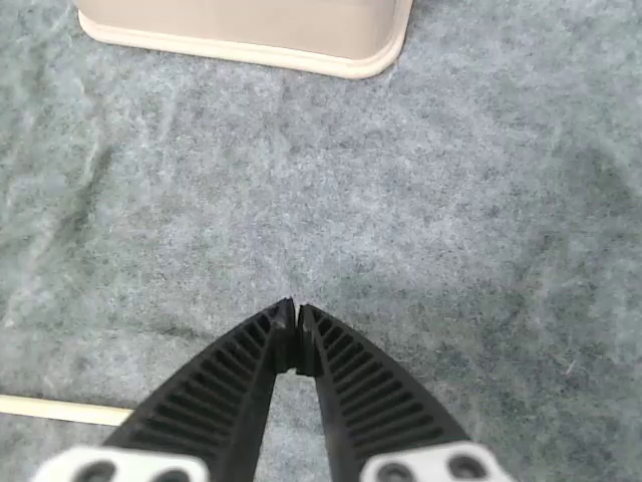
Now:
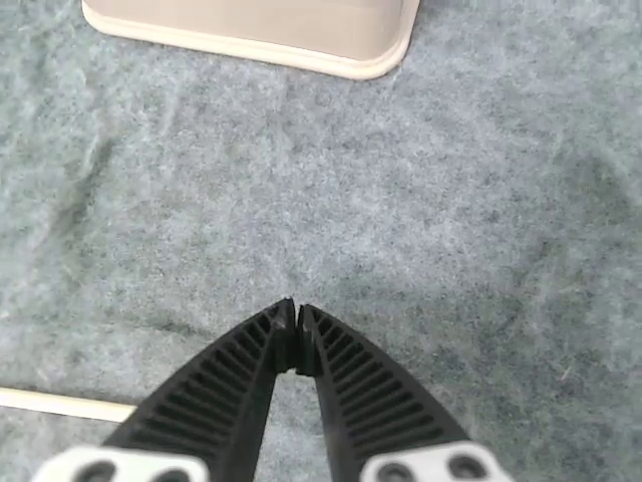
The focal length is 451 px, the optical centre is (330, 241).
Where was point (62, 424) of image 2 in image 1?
[70, 430]
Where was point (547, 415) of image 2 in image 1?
[552, 409]
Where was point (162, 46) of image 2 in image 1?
[158, 53]
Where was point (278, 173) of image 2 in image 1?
[276, 174]
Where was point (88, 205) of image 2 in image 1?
[89, 212]
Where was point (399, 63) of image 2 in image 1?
[395, 61]
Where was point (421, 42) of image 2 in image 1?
[416, 39]
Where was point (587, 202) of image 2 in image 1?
[587, 194]
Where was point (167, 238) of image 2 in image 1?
[168, 243]
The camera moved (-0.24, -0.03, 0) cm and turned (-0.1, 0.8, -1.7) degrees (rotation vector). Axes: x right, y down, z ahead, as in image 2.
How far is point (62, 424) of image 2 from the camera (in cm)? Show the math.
In image 1: (70, 430)
Lens distortion: small
With the camera's turn undone = (70, 430) rotated by (0.1, -0.8, 1.7) degrees = (56, 423)
Disparity in x = 56 - 62 = -6 px, too small to triangulate
Depth by eye ≈ 15.3 cm
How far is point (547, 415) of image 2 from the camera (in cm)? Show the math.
In image 1: (552, 409)
Lens distortion: small
With the camera's turn undone = (552, 409) rotated by (0.1, -0.8, 1.7) degrees = (539, 413)
Disparity in x = 539 - 547 = -8 px, too small to triangulate
Depth by eye ≈ 14.1 cm
